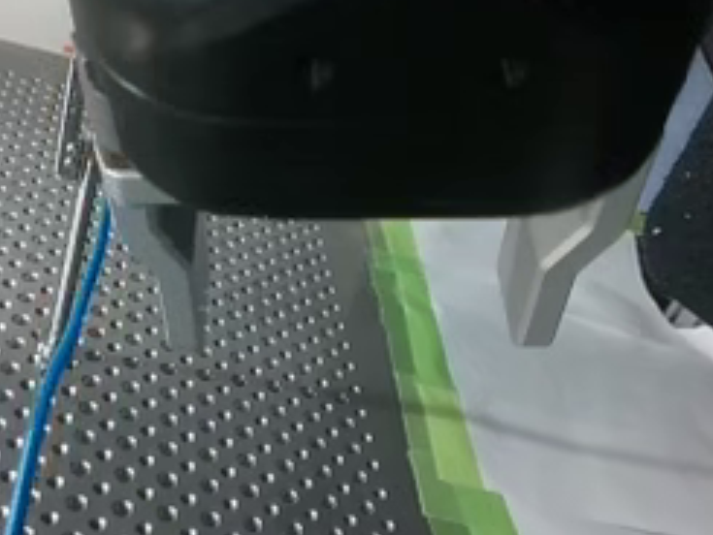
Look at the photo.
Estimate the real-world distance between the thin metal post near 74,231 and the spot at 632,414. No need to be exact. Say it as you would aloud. Forty centimetres
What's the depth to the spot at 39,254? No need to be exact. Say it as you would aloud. Fifty-one centimetres
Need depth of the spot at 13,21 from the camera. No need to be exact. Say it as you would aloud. One hundred twelve centimetres
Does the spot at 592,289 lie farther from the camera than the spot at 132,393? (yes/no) Yes
